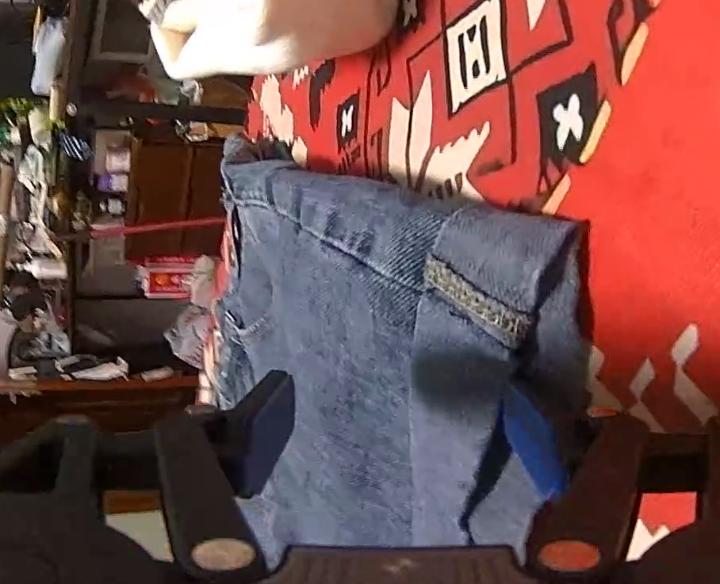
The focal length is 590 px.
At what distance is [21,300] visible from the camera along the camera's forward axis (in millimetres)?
2220

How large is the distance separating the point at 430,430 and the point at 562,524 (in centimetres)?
10.5

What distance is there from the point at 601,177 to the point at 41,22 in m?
1.719

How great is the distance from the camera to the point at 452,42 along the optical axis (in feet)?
0.633

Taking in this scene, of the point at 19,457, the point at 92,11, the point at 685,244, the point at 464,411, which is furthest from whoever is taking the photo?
the point at 92,11

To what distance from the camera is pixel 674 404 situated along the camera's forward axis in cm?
11.9

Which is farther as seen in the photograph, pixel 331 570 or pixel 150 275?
pixel 150 275

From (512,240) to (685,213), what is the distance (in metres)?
0.048

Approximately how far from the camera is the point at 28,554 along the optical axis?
0.053 meters

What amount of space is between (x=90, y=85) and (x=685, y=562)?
196.8 centimetres

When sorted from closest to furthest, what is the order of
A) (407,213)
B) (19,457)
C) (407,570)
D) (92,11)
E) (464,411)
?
(407,570), (19,457), (464,411), (407,213), (92,11)

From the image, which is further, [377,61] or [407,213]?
[377,61]

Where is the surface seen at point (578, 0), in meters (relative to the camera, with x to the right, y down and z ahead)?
(0.058, -0.078, 0.137)

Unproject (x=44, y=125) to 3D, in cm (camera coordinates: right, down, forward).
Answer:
(-105.6, -52.6, 170.3)

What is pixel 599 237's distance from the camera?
13.9 cm

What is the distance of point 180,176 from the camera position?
6.288 ft

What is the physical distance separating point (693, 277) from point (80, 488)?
0.122 m

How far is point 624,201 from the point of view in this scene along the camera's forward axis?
0.131 metres

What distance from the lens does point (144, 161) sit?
1839 mm

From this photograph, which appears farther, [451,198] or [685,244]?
[451,198]

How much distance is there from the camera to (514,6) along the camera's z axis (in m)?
0.162

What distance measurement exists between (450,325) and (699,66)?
96mm

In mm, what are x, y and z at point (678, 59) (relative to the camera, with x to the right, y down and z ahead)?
(72, -52, 112)
